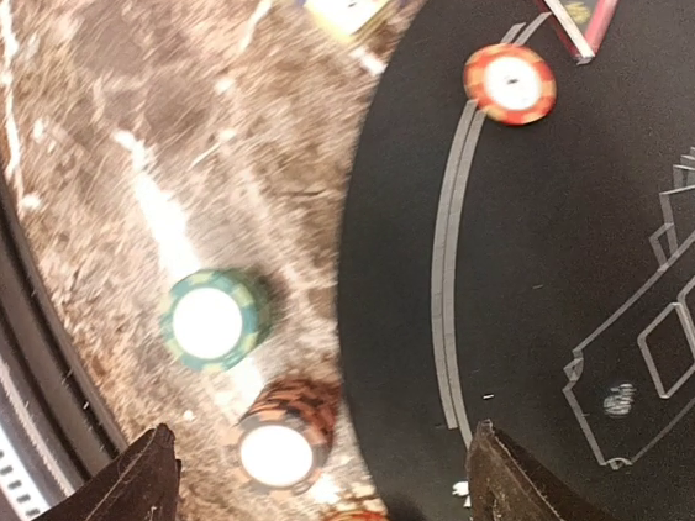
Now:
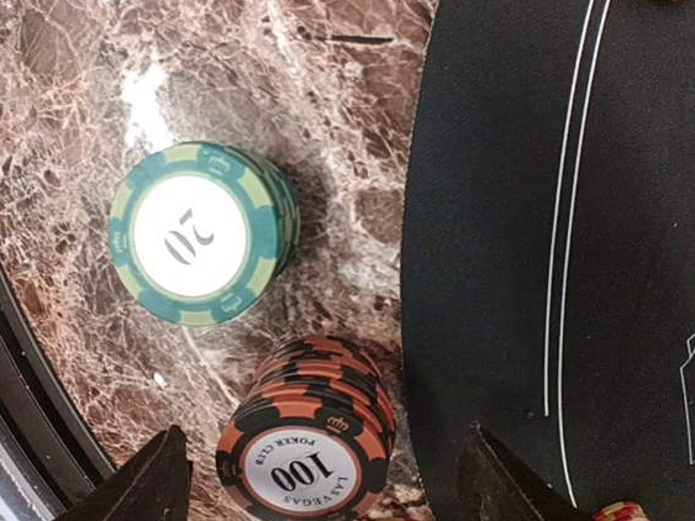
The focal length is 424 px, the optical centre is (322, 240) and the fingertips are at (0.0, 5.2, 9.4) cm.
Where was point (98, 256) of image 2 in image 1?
[145, 335]
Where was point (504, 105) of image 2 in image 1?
[398, 225]
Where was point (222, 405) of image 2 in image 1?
[230, 429]
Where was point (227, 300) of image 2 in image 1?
[230, 357]
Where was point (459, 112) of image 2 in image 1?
[369, 234]
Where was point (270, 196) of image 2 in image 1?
[252, 298]
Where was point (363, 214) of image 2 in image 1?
[311, 303]
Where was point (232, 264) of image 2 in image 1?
[233, 338]
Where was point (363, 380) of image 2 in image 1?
[310, 401]
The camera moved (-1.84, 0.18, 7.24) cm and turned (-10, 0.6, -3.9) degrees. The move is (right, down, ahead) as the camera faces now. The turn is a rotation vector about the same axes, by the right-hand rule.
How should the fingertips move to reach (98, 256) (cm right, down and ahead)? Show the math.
In image 1: (145, 335)
Lens distortion: noticeable, but triangulation still works here
Without the rotation = (145, 335) rotated by (10, -0.6, 3.9) degrees = (140, 248)
Parallax in x = 140 - 98 = 42 px
Pixels from centre = 140 - 322 = -182 px
Depth = (focal length × move right - pixels from centre × move ahead) / parallax = (424 × (-1.84) - (-182) × 7.24) / 42 = (-780.16 - (-1317.68)) / 42 = 537.52 / 42 = 12.8 cm
Right of the camera ≈ -7.4 cm
Down from the camera ≈ 0.5 cm
From the fingertips = (right, down, depth) - fingertips = (-7.4, 0.5, 12.8) - (0.0, 5.2, 9.4) = (-7.4, -4.7, 3.4) cm
If I closed now, would that point be between the fingertips? no
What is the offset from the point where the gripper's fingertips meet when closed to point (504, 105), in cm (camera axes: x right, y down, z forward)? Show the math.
In image 1: (398, 225)
Lens distortion: too large to triangulate
Estimated depth ≈ 10.6 cm
Right of the camera ≈ 5.1 cm
Down from the camera ≈ -3.7 cm
From the fingertips = (right, down, depth) - fingertips = (5.1, -3.7, 10.6) - (0.0, 5.2, 9.4) = (5.1, -8.9, 1.2) cm
If I closed now, would that point be between the fingertips? no
